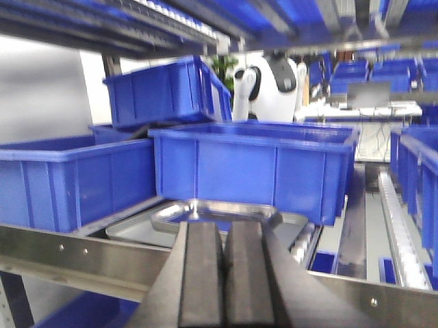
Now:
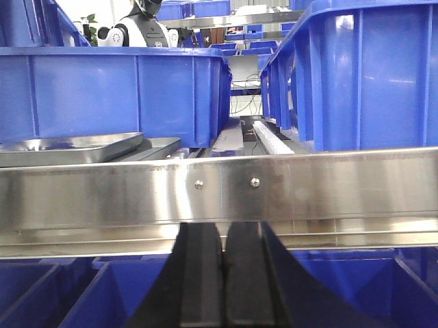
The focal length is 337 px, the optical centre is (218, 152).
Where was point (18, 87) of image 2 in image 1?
[187, 160]
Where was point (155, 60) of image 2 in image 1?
[291, 151]
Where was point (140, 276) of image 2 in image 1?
hidden
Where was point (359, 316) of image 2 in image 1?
on the gripper
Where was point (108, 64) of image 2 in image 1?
[254, 150]
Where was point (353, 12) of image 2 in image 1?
out of view
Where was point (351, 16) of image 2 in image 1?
out of view
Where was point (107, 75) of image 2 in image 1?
[252, 158]
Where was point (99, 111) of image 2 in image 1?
[243, 184]
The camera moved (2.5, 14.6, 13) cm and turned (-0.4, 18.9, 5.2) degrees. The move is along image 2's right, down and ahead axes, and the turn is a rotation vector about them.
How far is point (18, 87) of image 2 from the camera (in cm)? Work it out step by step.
In image 1: (187, 160)
Lens distortion: small
Without the rotation = (187, 160) rotated by (0.4, -18.9, -5.2) degrees = (68, 167)
Disparity in y = 167 - 87 = 80 px
Pixels from centre = 167 - 152 = 15 px
Depth = (focal length * move down - pixels from centre * move ahead) / disparity = (337 * 14.6 - 15 * 13) / 80 = (4920.2 - 195) / 80 = 4725.2 / 80 = 59.1 cm
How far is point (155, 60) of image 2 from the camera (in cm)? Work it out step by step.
In image 1: (291, 151)
Lens distortion: small
Without the rotation = (291, 151) rotated by (0.4, -18.9, -5.2) degrees = (178, 147)
Disparity in y = 147 - 60 = 87 px
Pixels from centre = 147 - 152 = -5 px
Depth = (focal length * move down - pixels from centre * move ahead) / disparity = (337 * 14.6 - (-5) * 13) / 87 = (4920.2 - (-65)) / 87 = 4985.2 / 87 = 57.3 cm
